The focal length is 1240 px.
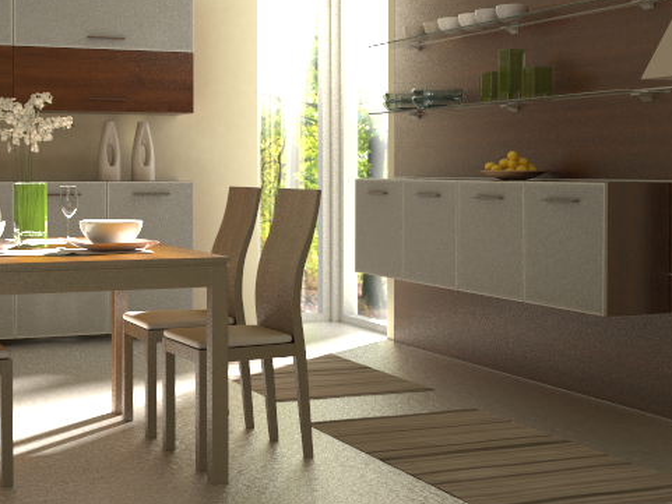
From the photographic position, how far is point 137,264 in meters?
4.15

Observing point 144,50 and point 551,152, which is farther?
point 144,50

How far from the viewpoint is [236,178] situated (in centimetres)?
850

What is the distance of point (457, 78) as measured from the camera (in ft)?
23.1

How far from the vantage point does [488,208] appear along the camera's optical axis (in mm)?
6135

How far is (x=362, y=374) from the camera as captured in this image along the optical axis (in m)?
6.60

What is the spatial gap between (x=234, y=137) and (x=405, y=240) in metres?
2.01

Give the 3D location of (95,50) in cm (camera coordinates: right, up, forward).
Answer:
(-151, 126, 769)

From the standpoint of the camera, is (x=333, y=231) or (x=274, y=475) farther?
(x=333, y=231)

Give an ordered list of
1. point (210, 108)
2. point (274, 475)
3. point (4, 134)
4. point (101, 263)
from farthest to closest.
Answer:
point (210, 108), point (4, 134), point (274, 475), point (101, 263)

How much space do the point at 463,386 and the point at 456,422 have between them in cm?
92

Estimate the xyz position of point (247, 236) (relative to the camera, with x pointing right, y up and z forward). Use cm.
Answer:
(-37, 7, 519)

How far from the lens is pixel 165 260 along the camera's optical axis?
418 cm

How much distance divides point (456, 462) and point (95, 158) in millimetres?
4217

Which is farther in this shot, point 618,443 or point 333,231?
point 333,231

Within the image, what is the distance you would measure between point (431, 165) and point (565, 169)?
1357 millimetres

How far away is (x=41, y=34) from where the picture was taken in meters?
7.54

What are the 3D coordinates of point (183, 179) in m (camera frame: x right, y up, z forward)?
(-1.03, 0.49, 8.34)

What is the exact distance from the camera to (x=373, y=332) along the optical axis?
8323 millimetres

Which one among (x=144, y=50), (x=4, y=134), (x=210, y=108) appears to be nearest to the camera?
(x=4, y=134)

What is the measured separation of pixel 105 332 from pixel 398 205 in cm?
214

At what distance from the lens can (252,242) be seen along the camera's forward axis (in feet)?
28.1

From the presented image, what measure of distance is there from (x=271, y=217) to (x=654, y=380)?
12.4 ft
